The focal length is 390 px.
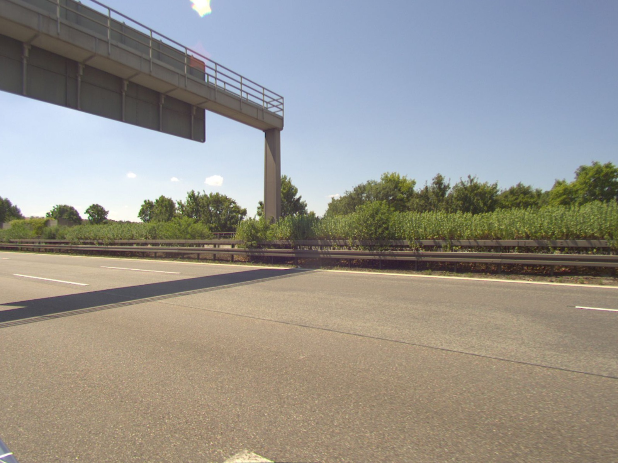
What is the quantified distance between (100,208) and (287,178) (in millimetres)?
50686

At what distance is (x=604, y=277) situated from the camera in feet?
36.7

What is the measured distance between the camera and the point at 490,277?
12.2 m

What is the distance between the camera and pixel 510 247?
42.2 ft

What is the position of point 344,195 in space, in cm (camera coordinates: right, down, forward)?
(349, -352, 3890)

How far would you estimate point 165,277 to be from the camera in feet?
42.7

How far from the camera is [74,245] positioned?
28.8m

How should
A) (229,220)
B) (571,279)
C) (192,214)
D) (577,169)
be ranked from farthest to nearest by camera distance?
(192,214)
(229,220)
(577,169)
(571,279)

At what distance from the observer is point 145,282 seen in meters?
12.0

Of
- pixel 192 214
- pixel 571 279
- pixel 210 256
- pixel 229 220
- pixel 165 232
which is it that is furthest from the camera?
pixel 192 214

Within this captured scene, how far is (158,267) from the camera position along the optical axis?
58.5ft

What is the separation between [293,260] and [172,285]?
7.72 meters

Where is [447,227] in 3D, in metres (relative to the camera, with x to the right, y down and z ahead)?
(4.65, -0.12, 13.43)

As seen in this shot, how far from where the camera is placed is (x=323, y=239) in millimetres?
16447

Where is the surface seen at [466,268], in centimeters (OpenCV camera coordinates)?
(528, 122, 1346)

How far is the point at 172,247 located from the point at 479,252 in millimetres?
16608

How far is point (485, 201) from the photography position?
33.3 m

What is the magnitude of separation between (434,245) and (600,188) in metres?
22.4

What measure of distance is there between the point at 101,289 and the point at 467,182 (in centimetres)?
3094

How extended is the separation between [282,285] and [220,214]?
41034 mm

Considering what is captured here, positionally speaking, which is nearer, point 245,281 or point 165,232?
point 245,281

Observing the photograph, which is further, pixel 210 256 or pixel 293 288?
pixel 210 256

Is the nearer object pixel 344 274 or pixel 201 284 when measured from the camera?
pixel 201 284
